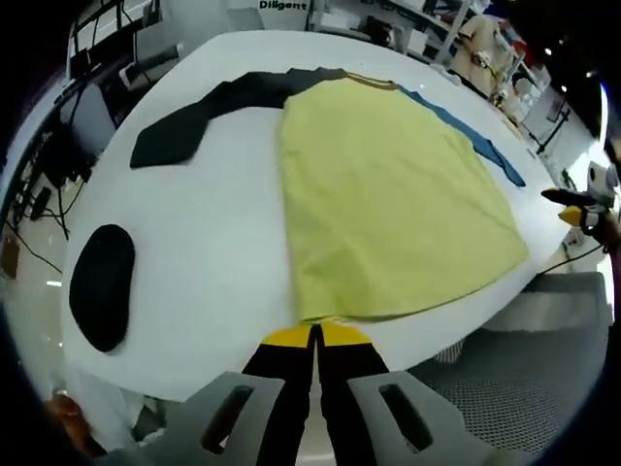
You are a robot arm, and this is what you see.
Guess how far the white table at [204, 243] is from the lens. Maybe 13.7 centimeters.
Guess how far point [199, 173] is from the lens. Maybe 16.4 centimeters.
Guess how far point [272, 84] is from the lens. Maybe 22.6 centimeters.
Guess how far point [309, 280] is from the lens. Maybe 13.8 centimeters.
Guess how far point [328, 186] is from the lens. Maybe 17.6 centimeters.
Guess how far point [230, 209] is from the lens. Maybe 15.3 centimeters.
